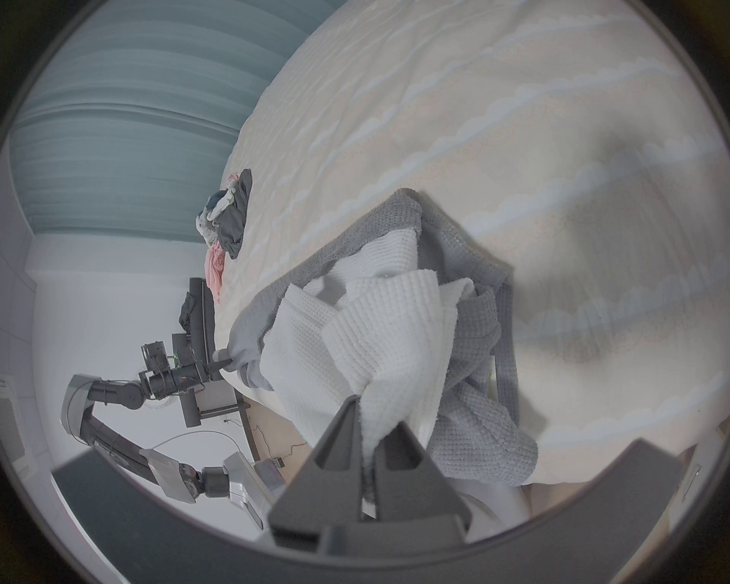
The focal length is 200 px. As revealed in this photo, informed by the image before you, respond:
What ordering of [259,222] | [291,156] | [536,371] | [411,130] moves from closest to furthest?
[536,371], [411,130], [291,156], [259,222]

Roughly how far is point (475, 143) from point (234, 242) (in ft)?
2.032

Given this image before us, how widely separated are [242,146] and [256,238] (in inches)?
31.32

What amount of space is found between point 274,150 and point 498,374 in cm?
59.1

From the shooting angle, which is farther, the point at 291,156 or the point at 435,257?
the point at 291,156

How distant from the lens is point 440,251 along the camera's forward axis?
0.127 meters

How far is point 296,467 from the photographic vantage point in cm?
126.1

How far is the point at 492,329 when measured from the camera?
96mm

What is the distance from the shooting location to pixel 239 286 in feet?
1.666

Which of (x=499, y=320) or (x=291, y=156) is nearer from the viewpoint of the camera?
(x=499, y=320)

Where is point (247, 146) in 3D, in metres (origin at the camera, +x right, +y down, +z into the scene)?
(-0.525, -0.658, 0.671)

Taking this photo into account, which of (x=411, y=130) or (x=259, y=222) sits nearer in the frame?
(x=411, y=130)

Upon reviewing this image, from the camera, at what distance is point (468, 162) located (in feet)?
0.396

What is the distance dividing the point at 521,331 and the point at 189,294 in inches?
106.10

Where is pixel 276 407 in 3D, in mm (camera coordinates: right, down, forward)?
(-189, 247, 364)

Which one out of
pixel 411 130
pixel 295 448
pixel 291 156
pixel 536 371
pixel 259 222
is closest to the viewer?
pixel 536 371

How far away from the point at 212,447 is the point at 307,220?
2917 mm

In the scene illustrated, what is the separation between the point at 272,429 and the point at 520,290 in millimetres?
2164

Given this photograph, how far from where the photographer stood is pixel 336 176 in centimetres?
21.6

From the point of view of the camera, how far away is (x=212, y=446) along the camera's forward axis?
1.575 meters

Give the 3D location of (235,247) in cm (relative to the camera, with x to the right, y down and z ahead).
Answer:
(-38.6, -13.7, 51.8)

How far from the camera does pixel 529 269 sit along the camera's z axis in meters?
0.099

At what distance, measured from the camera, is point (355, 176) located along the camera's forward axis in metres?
0.197
